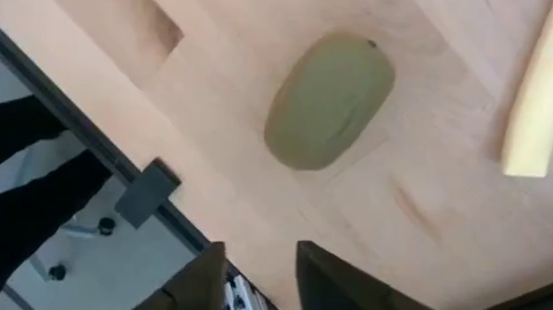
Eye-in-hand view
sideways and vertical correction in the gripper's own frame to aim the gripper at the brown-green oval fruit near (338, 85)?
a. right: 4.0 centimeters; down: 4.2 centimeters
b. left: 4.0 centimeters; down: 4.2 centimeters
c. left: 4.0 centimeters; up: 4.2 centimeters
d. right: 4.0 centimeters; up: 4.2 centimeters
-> d.
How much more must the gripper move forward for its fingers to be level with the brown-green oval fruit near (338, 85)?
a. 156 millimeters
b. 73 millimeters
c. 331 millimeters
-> b.
